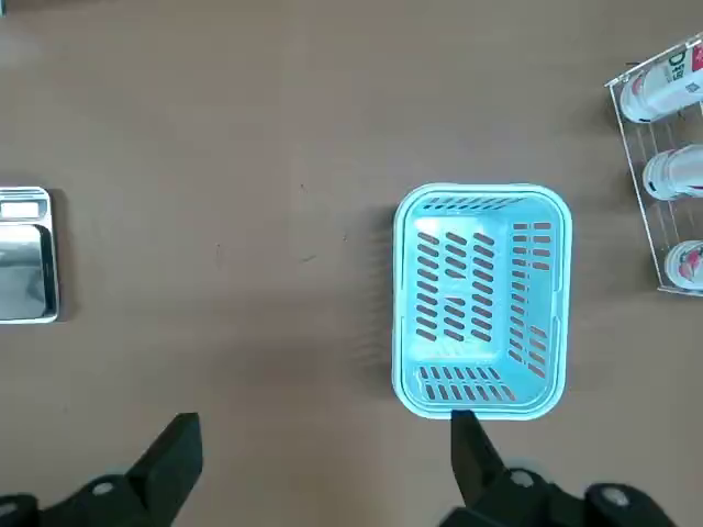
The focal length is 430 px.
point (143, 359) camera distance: 662 mm
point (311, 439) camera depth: 665 mm
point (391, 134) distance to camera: 624 mm
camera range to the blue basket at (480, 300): 639 mm
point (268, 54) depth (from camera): 619 mm
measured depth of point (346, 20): 612 mm
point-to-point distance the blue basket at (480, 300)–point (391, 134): 280 mm
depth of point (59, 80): 630 mm
